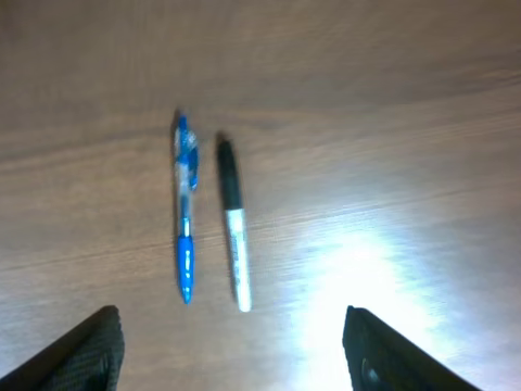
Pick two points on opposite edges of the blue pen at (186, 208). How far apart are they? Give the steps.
Real size: about 14.1 cm
Opposite edges: (186, 123), (186, 303)
Size in the image = 303 - 123 = 180 px
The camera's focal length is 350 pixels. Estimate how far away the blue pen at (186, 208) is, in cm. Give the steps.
Depth = focal length * real size / size in the image = 350 * 14.1 / 180 = 27.4 cm
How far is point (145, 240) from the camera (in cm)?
27.1
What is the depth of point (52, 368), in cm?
6.1
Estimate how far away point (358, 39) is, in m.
0.254
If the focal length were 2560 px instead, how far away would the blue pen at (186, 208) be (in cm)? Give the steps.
Depth = focal length * real size / size in the image = 2560 * 14.1 / 180 = 200.5 cm
